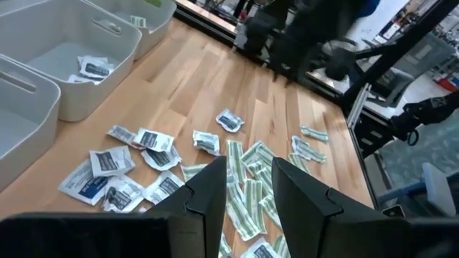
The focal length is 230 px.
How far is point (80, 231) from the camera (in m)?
0.034
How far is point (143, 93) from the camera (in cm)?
42.7
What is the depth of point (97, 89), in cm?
32.2
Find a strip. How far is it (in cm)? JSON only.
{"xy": [254, 185], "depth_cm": 39.2}
